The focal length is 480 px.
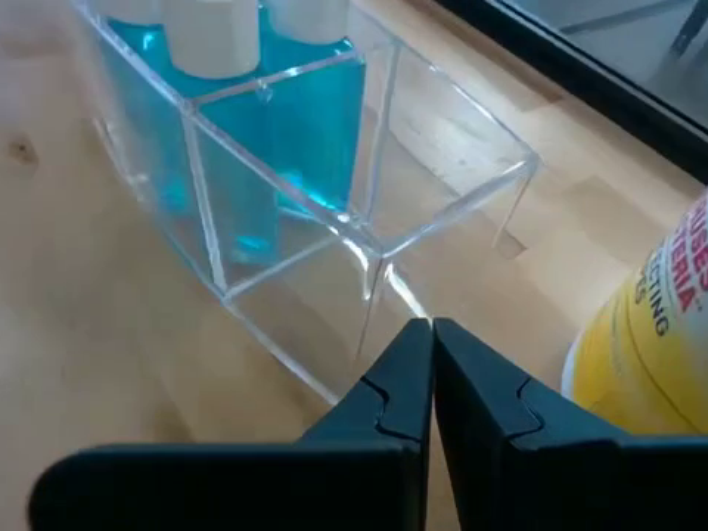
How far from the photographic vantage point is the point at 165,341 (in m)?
0.161

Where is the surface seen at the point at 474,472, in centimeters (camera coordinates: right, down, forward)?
(1.9, 3.3, 7.5)

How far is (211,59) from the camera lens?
0.441ft

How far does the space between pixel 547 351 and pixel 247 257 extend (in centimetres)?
11.5

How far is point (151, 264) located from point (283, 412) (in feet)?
0.243

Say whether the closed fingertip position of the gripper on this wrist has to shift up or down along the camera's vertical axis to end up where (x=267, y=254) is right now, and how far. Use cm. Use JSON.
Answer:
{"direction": "up", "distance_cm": 2.1}

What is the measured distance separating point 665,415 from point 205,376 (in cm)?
13.1

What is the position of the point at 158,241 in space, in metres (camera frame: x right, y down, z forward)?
(-0.073, -0.009, 0.185)

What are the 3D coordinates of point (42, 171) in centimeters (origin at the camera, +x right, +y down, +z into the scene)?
(-12.4, -3.7, 20.1)

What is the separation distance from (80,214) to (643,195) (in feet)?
0.845

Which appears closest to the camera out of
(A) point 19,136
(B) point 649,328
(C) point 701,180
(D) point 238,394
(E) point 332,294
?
(B) point 649,328

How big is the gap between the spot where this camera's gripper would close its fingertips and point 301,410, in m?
0.062

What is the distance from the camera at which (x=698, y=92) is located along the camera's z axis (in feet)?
6.486

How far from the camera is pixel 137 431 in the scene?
0.143 meters

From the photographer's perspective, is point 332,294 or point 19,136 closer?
point 332,294

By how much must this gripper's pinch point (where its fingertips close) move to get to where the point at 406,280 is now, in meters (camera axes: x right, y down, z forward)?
(0.001, -0.011, 0.078)

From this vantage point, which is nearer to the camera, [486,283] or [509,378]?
[509,378]

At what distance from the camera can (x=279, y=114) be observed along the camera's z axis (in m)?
0.146

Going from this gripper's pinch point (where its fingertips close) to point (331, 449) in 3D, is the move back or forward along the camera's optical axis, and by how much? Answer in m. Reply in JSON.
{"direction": "back", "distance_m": 0.073}

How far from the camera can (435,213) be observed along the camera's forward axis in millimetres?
209

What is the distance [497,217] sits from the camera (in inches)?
8.40

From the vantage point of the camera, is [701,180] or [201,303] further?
[701,180]

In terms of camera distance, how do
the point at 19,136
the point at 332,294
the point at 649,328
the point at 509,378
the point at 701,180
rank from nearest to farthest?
the point at 509,378 → the point at 649,328 → the point at 332,294 → the point at 19,136 → the point at 701,180

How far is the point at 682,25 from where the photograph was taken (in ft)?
7.917

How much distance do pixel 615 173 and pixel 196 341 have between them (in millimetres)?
220

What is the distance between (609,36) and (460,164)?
2.560m

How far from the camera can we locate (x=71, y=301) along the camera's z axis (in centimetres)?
16.6
